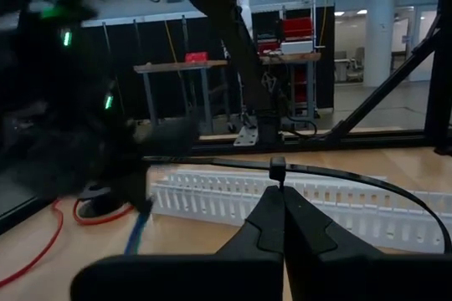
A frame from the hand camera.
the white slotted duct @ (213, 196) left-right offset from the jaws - Left by 2.8 in.
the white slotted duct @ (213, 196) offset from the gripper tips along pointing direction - 8.4 in.
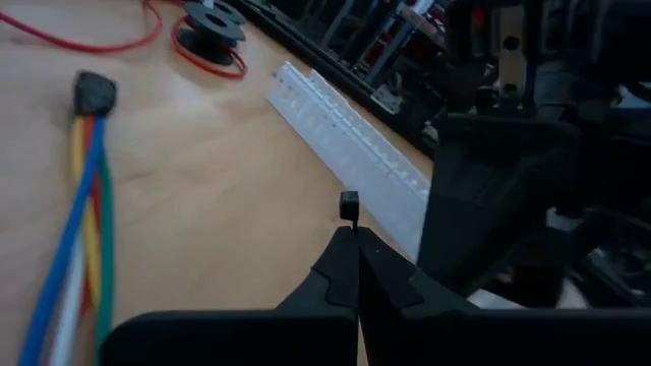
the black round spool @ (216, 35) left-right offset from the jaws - Left by 5.0 in.
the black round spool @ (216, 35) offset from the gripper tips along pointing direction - 10.9 in.
